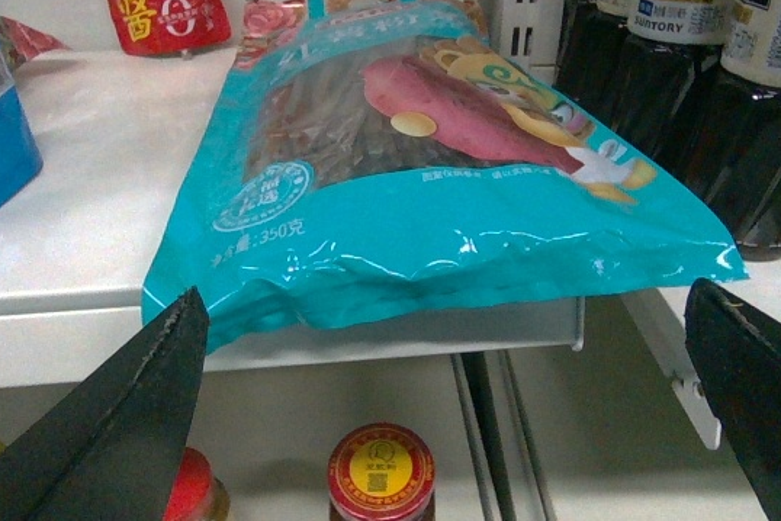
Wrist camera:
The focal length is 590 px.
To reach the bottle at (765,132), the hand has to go right.
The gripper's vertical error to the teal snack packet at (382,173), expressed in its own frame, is 0.041 metres down.
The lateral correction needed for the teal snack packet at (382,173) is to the left.
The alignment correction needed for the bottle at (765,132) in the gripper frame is 0.177 metres right and 0.051 metres down.
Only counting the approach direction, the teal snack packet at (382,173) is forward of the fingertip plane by 0.124 metres.
